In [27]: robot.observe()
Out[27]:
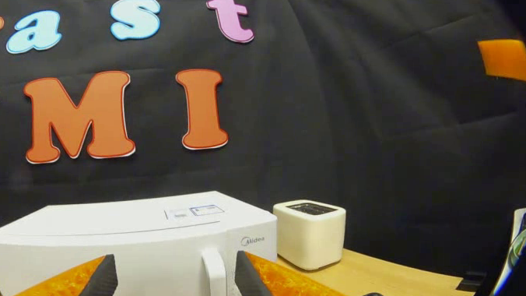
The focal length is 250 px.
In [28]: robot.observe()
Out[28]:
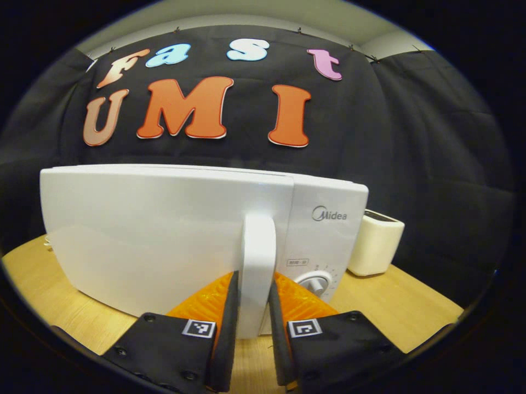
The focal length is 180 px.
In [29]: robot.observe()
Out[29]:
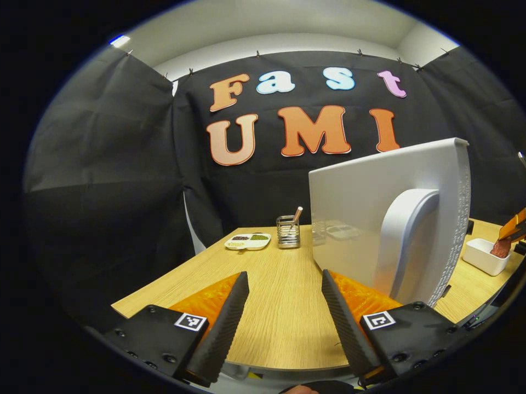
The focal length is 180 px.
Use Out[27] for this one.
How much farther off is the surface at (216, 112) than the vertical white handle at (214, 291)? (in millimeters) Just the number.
553
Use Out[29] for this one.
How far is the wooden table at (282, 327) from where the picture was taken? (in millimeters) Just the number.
197
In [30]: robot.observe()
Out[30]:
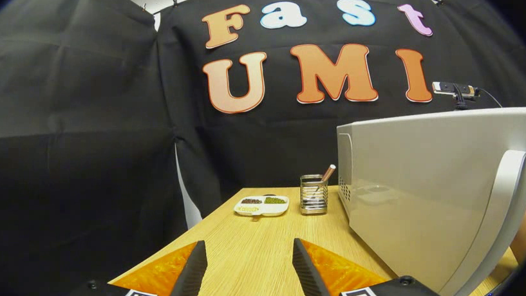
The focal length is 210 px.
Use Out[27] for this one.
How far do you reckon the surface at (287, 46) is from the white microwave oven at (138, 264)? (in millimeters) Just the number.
1020
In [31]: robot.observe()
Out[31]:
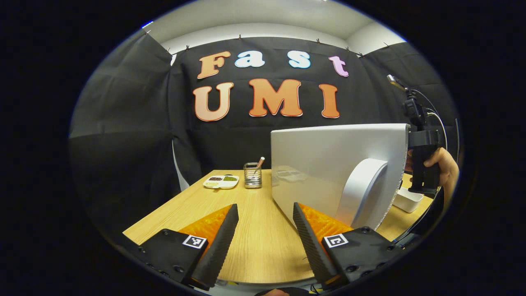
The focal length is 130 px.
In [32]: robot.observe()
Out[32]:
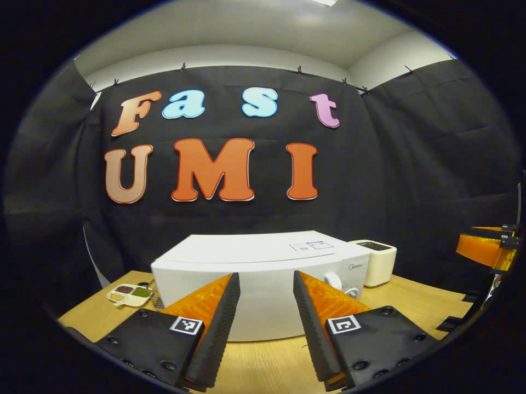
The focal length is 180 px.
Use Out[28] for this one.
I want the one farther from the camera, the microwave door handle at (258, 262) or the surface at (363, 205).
surface at (363, 205)
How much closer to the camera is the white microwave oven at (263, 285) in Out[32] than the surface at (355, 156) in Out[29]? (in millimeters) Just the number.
535
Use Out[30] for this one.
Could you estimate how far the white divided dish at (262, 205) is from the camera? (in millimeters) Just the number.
632
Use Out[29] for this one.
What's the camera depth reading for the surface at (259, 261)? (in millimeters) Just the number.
494
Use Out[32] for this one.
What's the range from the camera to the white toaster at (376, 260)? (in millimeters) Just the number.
456
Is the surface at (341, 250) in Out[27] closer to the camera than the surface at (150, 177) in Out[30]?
Yes
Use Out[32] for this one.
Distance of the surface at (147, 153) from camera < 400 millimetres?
No
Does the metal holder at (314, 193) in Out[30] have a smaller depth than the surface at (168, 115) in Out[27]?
Yes
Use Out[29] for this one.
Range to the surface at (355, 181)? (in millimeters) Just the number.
224
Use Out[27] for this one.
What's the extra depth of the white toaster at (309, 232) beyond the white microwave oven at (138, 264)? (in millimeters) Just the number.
306
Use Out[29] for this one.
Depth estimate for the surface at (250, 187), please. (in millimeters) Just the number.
938
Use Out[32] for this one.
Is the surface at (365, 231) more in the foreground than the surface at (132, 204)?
No
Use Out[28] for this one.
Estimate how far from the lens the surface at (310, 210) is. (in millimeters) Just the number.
134
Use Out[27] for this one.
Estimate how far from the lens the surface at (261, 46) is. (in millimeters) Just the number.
949
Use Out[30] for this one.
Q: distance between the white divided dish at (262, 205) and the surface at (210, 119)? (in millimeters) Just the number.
546
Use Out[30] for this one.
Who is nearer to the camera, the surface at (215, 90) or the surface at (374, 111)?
surface at (374, 111)
